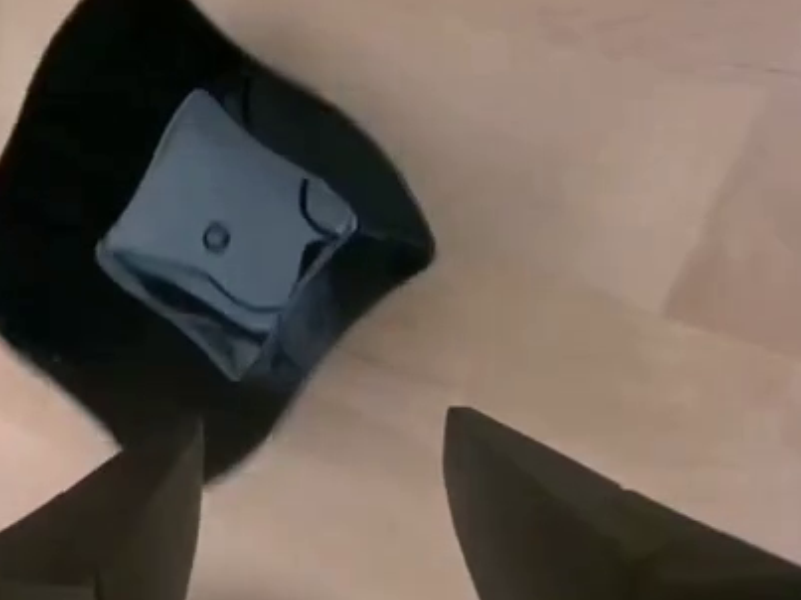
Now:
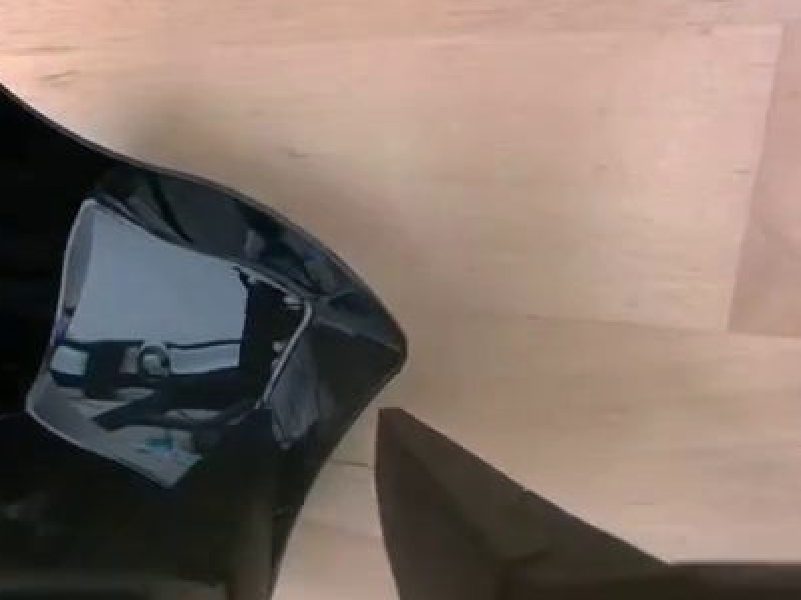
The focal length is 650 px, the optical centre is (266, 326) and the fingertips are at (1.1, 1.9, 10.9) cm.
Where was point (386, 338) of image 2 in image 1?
[416, 240]
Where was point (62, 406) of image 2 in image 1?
[125, 262]
